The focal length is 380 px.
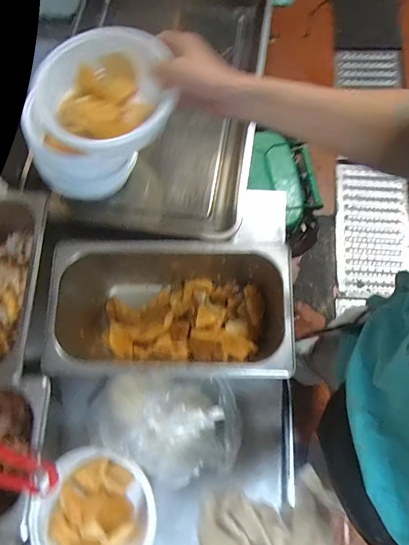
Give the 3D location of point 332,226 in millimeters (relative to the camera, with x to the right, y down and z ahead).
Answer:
(518, -188, 1538)

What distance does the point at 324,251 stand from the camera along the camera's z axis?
1.47 meters

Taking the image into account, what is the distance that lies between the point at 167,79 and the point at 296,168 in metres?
0.66

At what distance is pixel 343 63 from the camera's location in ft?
5.56

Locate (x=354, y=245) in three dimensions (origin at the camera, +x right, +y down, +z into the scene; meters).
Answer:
(0.606, -0.109, 1.533)

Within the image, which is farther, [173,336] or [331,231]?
[331,231]

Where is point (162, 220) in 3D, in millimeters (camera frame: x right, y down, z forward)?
(-76, -94, 693)

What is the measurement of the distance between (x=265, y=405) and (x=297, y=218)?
0.58m

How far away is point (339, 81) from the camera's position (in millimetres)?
1682

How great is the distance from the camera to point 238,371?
0.48 m

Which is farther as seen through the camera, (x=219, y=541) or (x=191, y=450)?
(x=191, y=450)

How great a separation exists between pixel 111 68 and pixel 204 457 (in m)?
0.56

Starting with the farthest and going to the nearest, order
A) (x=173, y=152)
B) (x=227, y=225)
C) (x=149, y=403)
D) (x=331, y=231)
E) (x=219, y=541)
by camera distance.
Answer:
(x=331, y=231) > (x=173, y=152) > (x=227, y=225) > (x=149, y=403) > (x=219, y=541)

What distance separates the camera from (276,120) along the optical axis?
0.45m

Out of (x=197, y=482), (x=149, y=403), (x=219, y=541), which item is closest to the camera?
(x=219, y=541)

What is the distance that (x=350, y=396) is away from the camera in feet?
1.33

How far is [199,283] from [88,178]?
0.26m

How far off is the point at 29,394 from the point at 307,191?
2.853 feet

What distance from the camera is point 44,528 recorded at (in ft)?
1.78

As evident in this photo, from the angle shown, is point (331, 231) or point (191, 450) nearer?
point (191, 450)

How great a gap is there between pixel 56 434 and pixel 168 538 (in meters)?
0.23

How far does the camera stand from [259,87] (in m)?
0.42

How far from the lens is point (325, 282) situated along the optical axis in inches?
56.46
